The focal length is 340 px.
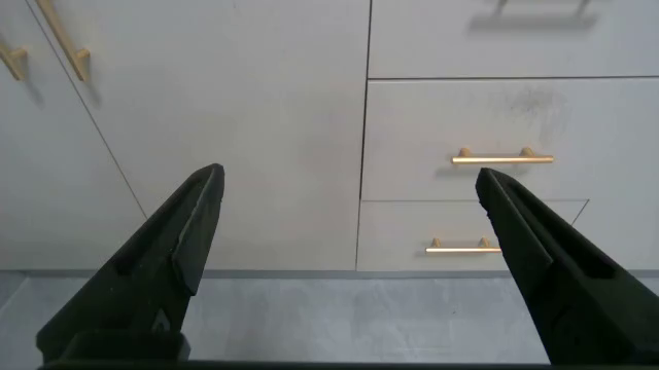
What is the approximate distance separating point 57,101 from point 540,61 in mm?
685

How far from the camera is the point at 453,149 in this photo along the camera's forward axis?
0.542 m

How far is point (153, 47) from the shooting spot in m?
0.440

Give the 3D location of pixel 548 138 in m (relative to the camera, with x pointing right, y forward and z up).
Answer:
(0.342, 0.518, 0.071)

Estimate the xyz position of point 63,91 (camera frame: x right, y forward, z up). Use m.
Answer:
(-0.386, 0.486, 0.135)

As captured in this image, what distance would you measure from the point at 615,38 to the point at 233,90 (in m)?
0.499

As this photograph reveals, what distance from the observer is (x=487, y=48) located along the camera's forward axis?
16.80 inches

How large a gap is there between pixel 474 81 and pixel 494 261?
0.509 m

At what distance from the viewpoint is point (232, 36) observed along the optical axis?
1.401 ft

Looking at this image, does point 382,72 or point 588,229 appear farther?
point 588,229

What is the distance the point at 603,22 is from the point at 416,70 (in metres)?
0.221

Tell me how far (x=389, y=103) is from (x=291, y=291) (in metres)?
0.524

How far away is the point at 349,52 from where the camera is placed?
1.449 feet

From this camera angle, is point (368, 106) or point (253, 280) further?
point (253, 280)

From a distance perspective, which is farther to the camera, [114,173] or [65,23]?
[114,173]

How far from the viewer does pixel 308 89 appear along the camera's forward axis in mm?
481

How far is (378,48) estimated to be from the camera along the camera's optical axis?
43.6cm

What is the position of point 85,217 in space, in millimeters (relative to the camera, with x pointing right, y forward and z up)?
(-511, 706, -71)

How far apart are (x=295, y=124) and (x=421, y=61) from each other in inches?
8.12

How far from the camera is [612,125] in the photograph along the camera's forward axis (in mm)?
500

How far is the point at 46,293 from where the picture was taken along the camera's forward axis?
2.615 feet
